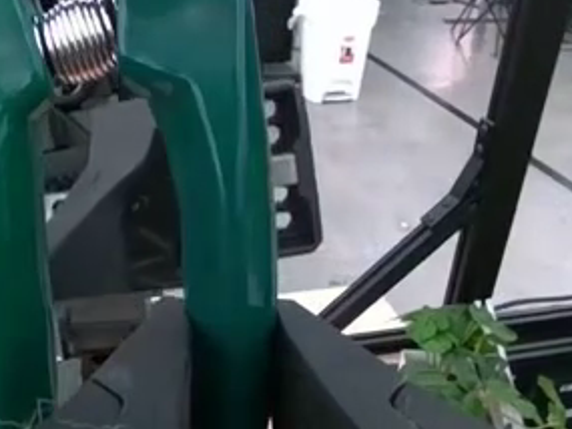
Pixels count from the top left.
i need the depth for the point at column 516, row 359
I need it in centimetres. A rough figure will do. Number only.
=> 75
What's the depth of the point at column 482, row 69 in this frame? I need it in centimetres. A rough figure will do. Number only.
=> 492
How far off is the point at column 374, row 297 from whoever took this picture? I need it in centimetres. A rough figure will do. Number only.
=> 65
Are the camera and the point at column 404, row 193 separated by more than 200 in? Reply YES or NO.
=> NO.
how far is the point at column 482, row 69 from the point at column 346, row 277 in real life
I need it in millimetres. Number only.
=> 2991
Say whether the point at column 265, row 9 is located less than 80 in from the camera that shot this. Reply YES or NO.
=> NO.
